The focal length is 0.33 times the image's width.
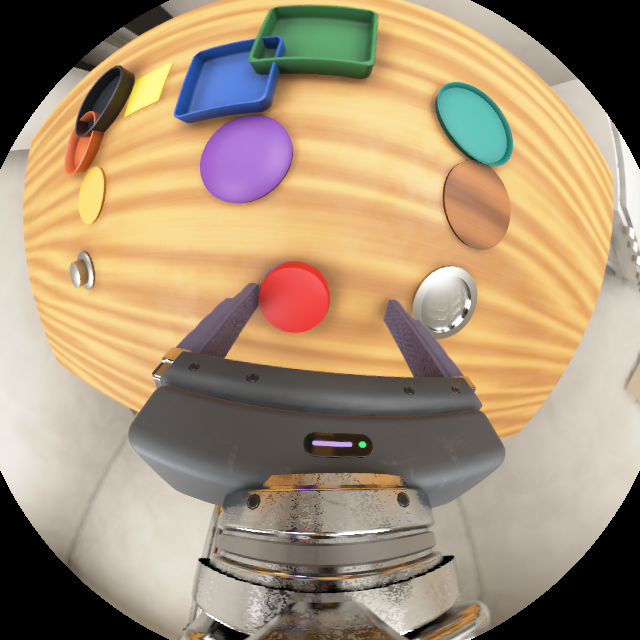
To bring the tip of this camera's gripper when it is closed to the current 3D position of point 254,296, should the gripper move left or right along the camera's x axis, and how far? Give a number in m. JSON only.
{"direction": "left", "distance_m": 0.063}

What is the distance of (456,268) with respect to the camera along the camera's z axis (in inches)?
7.43

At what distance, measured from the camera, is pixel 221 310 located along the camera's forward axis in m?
0.14

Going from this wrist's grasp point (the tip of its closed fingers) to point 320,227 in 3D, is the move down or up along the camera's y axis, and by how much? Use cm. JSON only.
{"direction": "up", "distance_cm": 6.7}

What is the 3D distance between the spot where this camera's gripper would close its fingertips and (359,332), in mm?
57

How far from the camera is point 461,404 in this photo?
0.07 m

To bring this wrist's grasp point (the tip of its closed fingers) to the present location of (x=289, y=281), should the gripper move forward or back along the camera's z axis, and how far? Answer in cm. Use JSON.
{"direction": "back", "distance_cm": 2.7}

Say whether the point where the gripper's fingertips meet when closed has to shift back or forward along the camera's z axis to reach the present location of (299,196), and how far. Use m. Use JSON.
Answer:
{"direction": "back", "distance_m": 0.037}

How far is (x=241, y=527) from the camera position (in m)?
0.03

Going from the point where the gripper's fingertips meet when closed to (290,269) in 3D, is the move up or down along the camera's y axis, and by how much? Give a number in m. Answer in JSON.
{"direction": "up", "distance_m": 0.025}

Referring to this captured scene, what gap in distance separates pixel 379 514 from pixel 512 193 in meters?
0.31

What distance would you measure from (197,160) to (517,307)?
0.43 m

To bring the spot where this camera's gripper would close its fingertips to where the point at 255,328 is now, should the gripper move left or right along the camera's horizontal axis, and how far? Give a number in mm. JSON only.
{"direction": "left", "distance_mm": 76}

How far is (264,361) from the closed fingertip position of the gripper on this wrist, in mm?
110

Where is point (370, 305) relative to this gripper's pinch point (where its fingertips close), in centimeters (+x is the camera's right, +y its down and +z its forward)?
(4.9, 0.3, 1.0)

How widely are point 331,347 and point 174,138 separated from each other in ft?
1.01

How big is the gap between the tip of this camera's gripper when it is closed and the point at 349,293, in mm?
28

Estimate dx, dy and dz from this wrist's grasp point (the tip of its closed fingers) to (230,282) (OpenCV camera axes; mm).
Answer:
(-98, -22, 2)

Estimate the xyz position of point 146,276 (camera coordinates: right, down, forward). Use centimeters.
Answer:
(-22.1, -5.5, 20.5)

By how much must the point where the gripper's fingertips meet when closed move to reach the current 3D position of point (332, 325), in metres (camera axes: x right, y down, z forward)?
(0.010, 0.024, 0.022)
